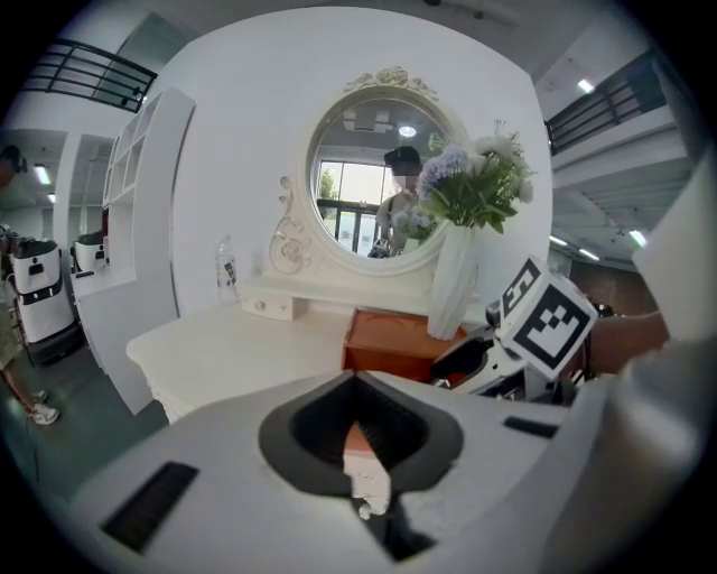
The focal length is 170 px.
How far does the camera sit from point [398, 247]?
Roughly 0.493m.
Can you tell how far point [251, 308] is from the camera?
Roughly 0.424m.
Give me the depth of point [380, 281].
Roughly 0.499m.
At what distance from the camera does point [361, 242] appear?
Roughly 0.512m.
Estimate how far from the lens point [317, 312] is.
Roughly 0.515m.
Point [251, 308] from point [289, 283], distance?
Roughly 0.132m.
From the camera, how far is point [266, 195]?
Roughly 0.466m.
